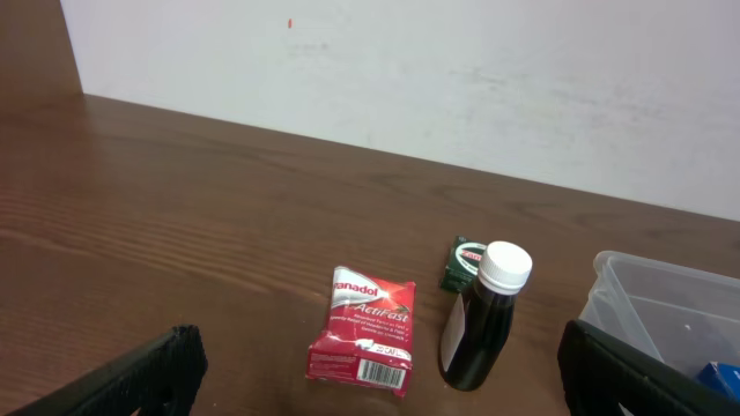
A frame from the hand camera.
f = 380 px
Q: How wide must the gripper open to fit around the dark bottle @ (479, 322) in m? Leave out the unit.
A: 0.040
